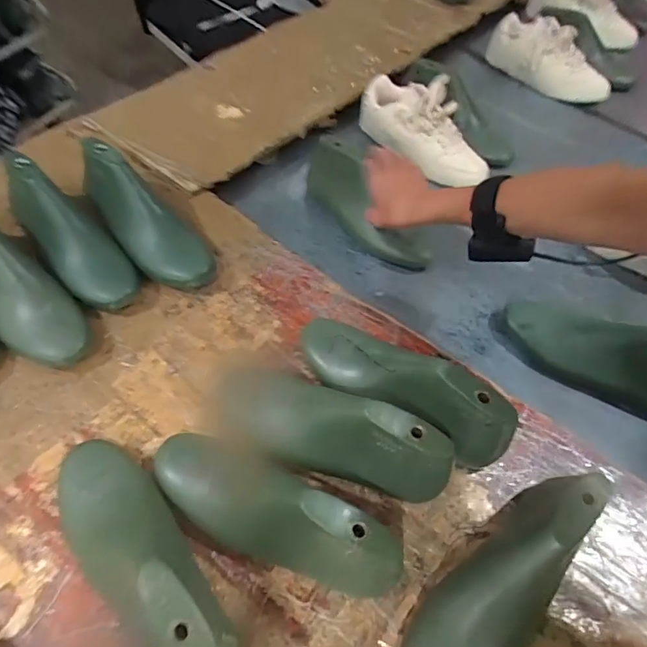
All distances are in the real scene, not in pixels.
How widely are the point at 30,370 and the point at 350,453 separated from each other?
0.362 meters

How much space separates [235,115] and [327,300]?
38.4 centimetres

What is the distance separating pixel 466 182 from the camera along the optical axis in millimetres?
805

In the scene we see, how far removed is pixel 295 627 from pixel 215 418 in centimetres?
21.6

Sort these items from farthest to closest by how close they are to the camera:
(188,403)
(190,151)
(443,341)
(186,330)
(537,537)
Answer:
1. (190,151)
2. (443,341)
3. (186,330)
4. (188,403)
5. (537,537)

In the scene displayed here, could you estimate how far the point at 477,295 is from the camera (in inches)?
27.01

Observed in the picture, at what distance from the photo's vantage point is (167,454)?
472mm

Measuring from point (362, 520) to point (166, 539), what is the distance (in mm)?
191

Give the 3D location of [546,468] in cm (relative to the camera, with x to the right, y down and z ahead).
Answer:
(23.8, 15.5, 51.3)

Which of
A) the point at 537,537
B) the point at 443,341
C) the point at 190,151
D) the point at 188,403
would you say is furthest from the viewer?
the point at 190,151

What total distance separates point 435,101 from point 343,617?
30.44 inches

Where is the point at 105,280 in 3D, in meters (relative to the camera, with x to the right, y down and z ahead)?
(-0.257, -0.050, 0.571)

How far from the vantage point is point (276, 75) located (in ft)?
2.893

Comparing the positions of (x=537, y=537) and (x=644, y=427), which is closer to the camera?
(x=537, y=537)

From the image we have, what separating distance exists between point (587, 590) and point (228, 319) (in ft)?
1.551

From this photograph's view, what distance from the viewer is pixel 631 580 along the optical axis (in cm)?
45.7

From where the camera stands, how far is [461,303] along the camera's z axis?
2.265 ft

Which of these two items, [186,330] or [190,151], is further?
[190,151]

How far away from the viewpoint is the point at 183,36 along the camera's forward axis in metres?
1.228

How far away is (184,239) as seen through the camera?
2.009ft

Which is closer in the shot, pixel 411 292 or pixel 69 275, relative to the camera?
pixel 69 275

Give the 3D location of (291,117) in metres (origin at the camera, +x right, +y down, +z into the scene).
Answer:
(-0.060, -0.387, 0.924)

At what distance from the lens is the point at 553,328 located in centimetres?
61.7
